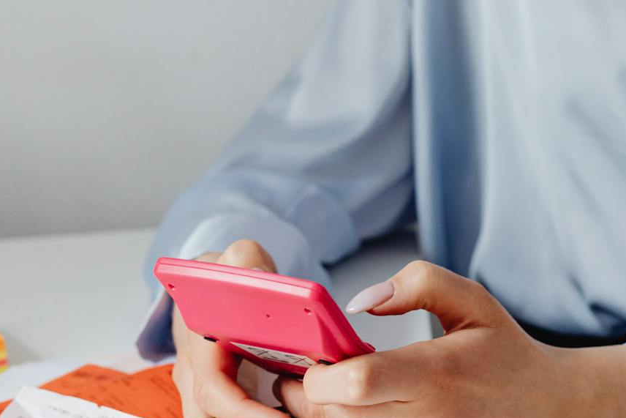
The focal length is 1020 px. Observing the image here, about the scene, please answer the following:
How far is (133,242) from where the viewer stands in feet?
3.83

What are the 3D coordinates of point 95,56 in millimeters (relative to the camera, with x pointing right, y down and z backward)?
(-248, -176, -1224)

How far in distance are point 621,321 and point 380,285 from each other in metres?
0.39

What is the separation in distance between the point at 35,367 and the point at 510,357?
42 centimetres

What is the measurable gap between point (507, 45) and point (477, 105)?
0.25 ft

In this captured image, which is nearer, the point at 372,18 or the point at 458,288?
the point at 458,288

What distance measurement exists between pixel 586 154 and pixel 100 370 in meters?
0.44

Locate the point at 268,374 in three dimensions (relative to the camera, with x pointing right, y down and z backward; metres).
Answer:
(-0.03, 0.12, -0.76)

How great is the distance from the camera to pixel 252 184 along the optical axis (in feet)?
3.02

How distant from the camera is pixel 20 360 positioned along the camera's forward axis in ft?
3.00

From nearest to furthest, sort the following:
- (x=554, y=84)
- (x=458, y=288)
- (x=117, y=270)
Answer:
(x=458, y=288) → (x=554, y=84) → (x=117, y=270)

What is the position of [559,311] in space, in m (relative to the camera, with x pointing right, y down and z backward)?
(0.22, 0.09, -0.91)

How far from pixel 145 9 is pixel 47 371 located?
500 millimetres

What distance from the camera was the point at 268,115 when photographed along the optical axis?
980mm

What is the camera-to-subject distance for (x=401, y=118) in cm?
100

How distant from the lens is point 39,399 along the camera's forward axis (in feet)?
2.35

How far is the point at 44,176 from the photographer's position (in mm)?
1275

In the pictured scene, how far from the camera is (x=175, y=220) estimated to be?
90cm

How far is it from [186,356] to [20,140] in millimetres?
585

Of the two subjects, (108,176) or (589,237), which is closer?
(589,237)

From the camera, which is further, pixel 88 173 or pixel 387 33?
pixel 88 173

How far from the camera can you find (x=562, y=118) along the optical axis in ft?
2.84

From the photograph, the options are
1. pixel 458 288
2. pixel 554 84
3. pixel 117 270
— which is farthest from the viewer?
pixel 117 270
